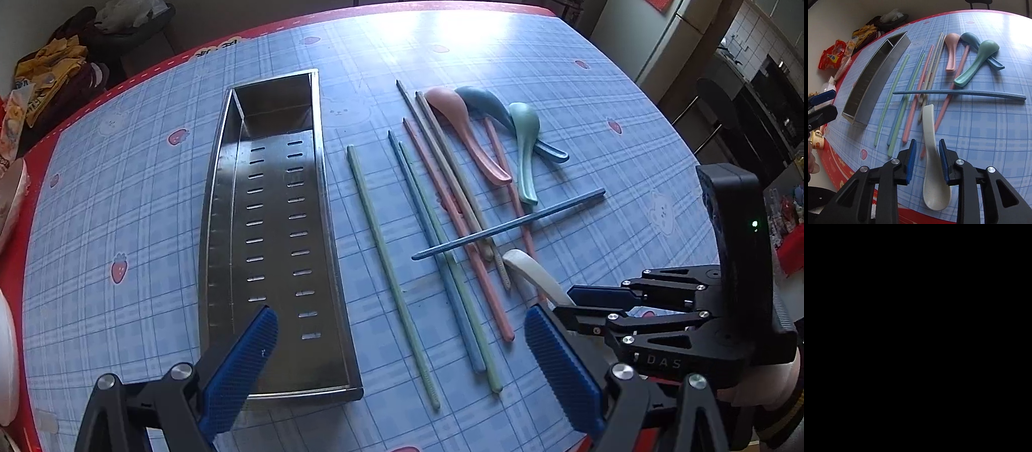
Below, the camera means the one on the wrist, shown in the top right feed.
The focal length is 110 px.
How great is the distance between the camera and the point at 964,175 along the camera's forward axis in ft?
0.191

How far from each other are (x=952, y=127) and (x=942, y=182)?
73 mm

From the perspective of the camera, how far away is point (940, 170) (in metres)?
0.111

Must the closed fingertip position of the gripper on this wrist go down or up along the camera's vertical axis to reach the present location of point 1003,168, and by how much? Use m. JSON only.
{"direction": "down", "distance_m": 0.029}

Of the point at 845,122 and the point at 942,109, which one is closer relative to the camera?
the point at 942,109

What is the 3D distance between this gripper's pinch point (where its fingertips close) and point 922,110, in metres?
0.048

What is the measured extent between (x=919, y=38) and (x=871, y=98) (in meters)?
0.222

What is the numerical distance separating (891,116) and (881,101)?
0.055 metres

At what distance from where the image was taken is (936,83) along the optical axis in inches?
6.95

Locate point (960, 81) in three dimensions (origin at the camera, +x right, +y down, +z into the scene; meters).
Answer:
(0.057, -0.044, 0.141)

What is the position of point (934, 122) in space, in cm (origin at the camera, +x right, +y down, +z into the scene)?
(2.1, 1.5, 15.1)

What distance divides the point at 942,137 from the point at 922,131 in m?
0.032

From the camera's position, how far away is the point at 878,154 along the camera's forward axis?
0.581 ft

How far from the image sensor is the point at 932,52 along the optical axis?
0.703 feet

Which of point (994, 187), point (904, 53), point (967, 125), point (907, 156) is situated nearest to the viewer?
point (994, 187)

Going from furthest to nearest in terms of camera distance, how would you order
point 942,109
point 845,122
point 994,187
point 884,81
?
point 845,122 > point 884,81 > point 942,109 > point 994,187

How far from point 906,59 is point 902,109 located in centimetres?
13.6

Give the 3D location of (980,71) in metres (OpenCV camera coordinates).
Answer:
(0.099, -0.068, 0.146)

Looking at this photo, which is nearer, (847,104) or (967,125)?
(967,125)

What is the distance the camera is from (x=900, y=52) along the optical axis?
0.255m

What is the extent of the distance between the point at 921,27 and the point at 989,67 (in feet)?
1.024

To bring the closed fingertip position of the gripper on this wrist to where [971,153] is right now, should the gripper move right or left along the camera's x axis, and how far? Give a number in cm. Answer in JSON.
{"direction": "right", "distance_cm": 5.4}

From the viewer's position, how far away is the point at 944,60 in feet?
0.616

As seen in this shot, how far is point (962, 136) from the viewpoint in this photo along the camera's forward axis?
126mm

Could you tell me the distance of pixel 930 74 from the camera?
0.184 m

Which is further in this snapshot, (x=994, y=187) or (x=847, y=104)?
(x=847, y=104)

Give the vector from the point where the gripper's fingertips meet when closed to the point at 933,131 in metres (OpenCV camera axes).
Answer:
(0.007, -0.016, 0.000)
